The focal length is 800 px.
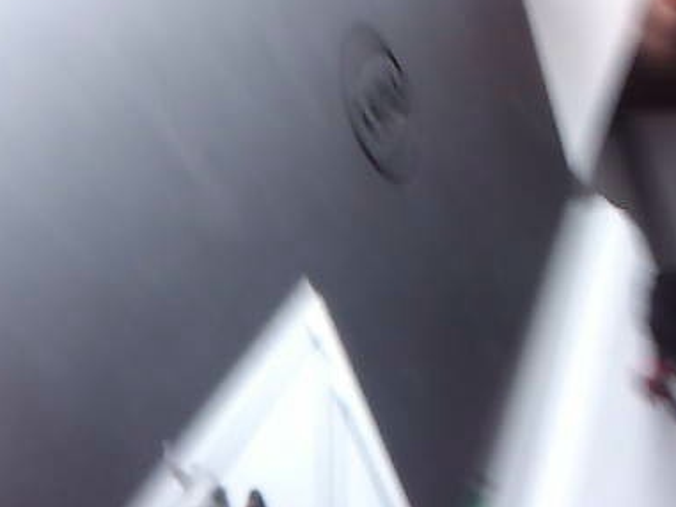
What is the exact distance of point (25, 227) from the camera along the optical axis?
124mm

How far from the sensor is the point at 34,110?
0.126 meters

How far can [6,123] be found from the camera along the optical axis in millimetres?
121

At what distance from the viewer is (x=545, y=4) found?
437 millimetres

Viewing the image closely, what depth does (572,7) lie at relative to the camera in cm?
48.3

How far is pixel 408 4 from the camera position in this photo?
25.5 centimetres

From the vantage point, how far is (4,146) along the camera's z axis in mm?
121

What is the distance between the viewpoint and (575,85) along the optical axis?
477 millimetres

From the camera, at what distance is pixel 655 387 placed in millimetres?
561
